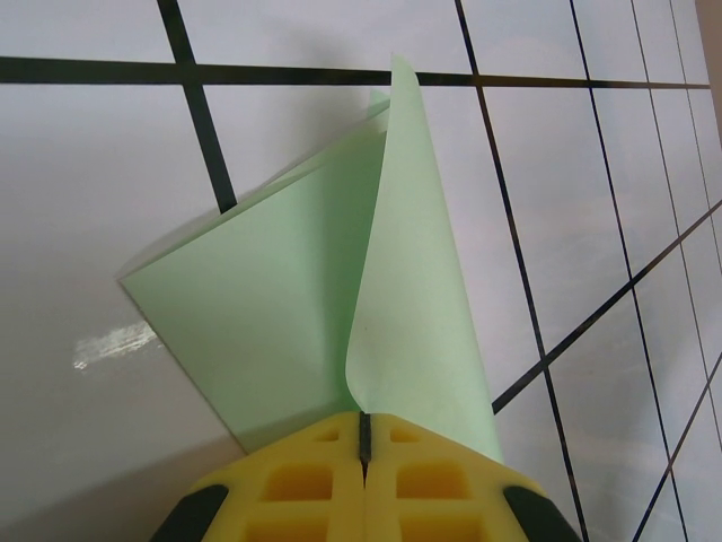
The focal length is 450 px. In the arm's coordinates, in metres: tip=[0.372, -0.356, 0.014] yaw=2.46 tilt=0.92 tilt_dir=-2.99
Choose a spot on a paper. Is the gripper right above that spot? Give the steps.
Paper: pixel (266, 315)
Going straight down, the gripper lands at: (346, 432)
Offset right in the picture ≈ -0.022 m
Offset up in the picture ≈ 0.025 m
Picture right, in the arm's axes = (cos(yaw), sin(yaw)) = (cos(2.46), sin(2.46)) = (-0.777, 0.630)
Picture up, in the arm's axes = (-sin(yaw), cos(yaw)) = (-0.630, -0.777)
Move = offset right × picture right + offset up × picture up = -0.022 × (-0.777, 0.630) + 0.025 × (-0.630, -0.777) = (0.001, -0.033) m
New position = tip + move = (0.372, -0.356) + (0.001, -0.033) = (0.373, -0.389) m
Distance to move = √(0.001² + (-0.033)²) = 0.033 m
Lined up (within 0.02 m)? 0.033 ≥ 0.02, so no
